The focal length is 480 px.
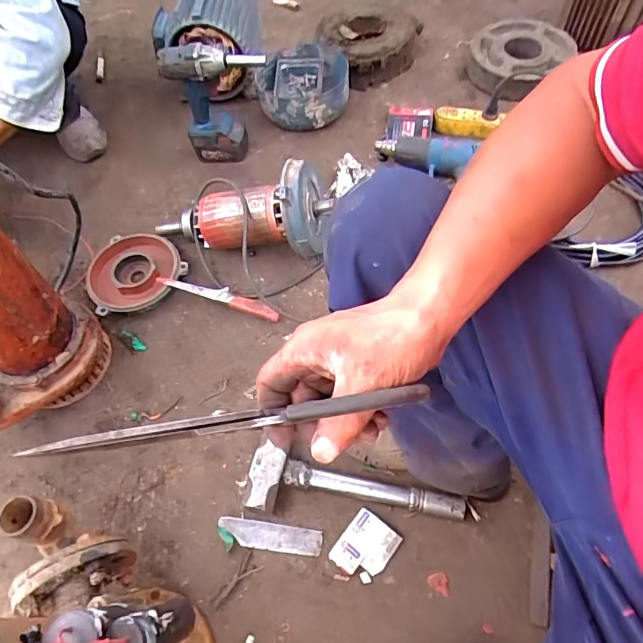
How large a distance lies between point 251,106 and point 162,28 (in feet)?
0.909

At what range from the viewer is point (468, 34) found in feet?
3.835

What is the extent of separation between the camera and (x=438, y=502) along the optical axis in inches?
26.46

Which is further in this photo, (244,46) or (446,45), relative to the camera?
(446,45)

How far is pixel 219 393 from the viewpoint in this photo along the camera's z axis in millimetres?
819

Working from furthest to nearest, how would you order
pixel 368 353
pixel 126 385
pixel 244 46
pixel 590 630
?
1. pixel 244 46
2. pixel 126 385
3. pixel 590 630
4. pixel 368 353

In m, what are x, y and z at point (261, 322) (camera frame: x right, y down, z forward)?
(-0.110, 0.002, 0.869)

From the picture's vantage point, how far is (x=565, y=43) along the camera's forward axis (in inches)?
40.57

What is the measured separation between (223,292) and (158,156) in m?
0.500

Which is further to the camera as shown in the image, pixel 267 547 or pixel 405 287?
pixel 267 547

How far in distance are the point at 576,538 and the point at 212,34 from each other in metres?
1.101

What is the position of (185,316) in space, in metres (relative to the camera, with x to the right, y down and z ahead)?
(-0.255, -0.009, 0.893)

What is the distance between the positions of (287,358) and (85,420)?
657 millimetres

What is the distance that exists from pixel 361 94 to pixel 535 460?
959mm

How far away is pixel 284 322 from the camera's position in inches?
34.18

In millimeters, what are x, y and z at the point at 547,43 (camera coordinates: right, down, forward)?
(491, -605, 1042)

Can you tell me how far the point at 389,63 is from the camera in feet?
3.627

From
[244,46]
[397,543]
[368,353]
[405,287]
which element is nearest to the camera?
[368,353]

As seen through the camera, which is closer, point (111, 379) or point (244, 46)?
point (111, 379)

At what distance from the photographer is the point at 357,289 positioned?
39.6 centimetres

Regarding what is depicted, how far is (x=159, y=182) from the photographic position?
3.792 feet

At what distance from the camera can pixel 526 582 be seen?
630mm

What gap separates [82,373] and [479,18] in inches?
48.41
